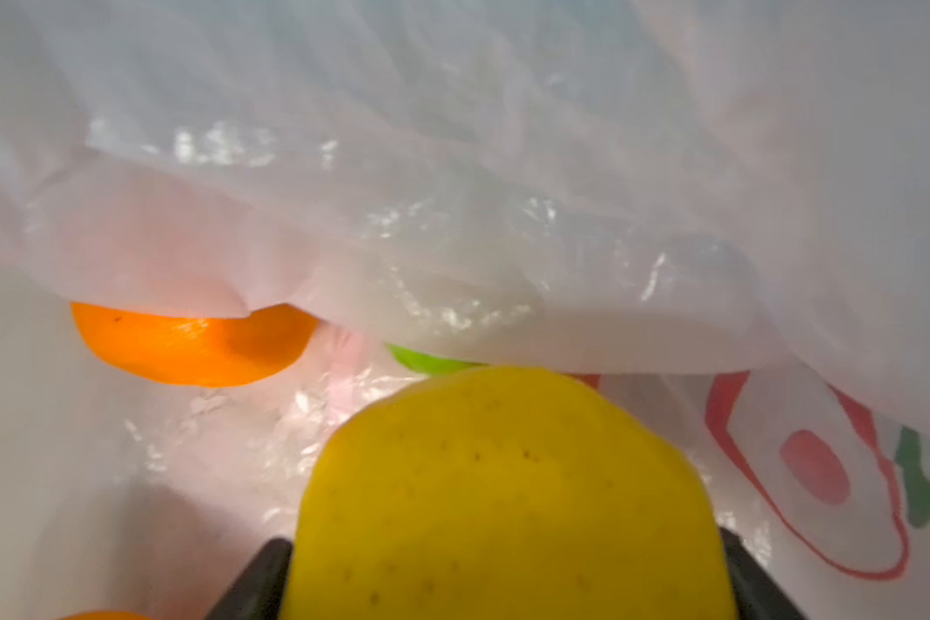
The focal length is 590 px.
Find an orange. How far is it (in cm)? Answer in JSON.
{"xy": [216, 353], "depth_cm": 15.6}
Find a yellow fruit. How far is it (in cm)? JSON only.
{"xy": [512, 582], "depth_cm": 6.5}
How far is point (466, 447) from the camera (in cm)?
7.5
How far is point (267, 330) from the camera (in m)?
0.172
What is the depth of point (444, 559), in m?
0.067
